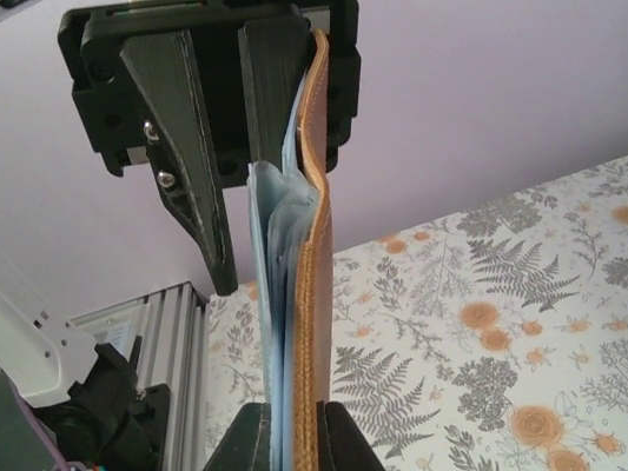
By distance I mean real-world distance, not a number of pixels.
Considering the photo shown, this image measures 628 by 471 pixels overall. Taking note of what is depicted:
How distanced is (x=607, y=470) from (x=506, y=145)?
0.466 meters

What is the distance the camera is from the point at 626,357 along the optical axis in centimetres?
47.4

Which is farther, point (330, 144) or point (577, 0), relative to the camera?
point (577, 0)

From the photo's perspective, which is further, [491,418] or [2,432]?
[2,432]

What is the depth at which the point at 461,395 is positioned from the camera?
49.2 centimetres

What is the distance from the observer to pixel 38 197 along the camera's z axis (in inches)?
27.06

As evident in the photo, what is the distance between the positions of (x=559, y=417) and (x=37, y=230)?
0.692 m

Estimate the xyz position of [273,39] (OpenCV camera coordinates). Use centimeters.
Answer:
(-1.2, -5.8, 15.0)

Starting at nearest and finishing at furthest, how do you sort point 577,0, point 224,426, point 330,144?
1. point 330,144
2. point 224,426
3. point 577,0

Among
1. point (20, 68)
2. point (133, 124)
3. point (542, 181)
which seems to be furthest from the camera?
point (542, 181)

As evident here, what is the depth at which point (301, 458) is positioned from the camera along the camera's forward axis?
6.8 cm

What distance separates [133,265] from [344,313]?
0.345 metres

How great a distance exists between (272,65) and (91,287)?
72.7 centimetres

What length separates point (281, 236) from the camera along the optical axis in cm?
9.7

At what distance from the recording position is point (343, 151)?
71.1 cm

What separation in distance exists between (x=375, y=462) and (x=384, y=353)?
0.509 metres

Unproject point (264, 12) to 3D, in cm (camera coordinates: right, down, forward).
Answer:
(-1.6, -7.0, 15.9)

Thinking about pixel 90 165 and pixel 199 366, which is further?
pixel 90 165

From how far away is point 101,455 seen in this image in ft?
1.532

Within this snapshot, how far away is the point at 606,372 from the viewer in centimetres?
46.8

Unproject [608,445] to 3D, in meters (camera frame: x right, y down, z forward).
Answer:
(0.239, 0.171, 0.414)

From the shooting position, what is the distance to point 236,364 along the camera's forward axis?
615 millimetres

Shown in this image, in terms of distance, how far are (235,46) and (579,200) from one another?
640 mm
